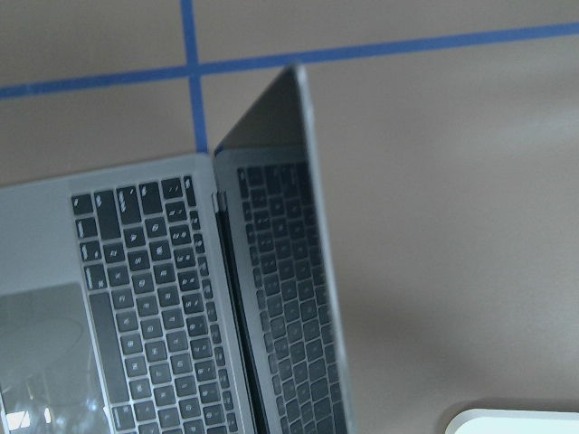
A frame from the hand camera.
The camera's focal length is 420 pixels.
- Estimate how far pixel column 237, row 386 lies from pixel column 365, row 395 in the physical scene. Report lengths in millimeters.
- about 110 mm
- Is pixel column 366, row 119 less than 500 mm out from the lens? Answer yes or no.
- yes
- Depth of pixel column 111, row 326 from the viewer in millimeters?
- about 349 mm
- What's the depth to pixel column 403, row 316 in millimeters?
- about 357 mm
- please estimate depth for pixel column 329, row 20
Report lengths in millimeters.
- about 345 mm
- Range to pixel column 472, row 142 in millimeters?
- about 350 mm
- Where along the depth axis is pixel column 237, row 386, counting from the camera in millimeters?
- about 354 mm
